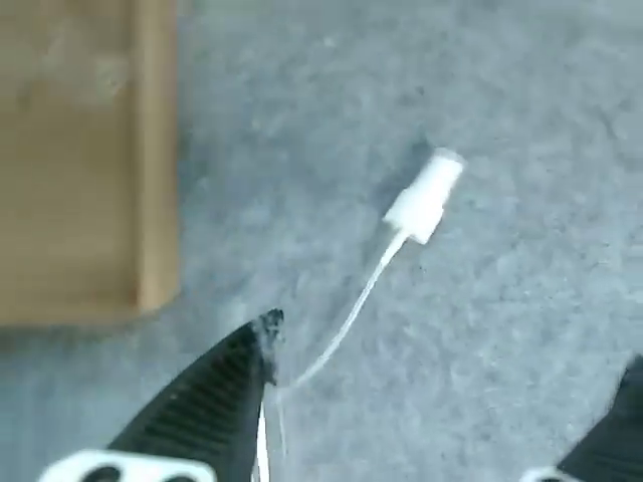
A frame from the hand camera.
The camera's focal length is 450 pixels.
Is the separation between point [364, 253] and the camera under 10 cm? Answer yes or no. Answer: no
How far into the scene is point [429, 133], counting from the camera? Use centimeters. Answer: approx. 22.5 cm
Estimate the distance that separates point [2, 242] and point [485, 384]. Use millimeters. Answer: approx. 243 mm
